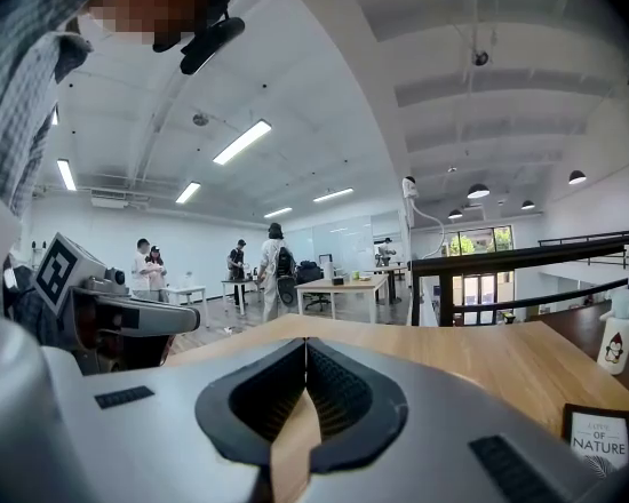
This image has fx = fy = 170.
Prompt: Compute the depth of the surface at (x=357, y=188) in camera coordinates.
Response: approximately 5.46 m

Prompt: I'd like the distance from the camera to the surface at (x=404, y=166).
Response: approximately 2.00 m

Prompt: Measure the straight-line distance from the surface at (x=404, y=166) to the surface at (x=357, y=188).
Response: approximately 3.60 m

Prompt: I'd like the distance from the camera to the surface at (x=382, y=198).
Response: approximately 5.15 m

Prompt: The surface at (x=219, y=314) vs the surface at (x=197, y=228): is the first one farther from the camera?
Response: no

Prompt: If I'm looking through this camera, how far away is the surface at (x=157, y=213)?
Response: approximately 3.89 m

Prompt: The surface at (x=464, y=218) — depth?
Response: approximately 4.86 m

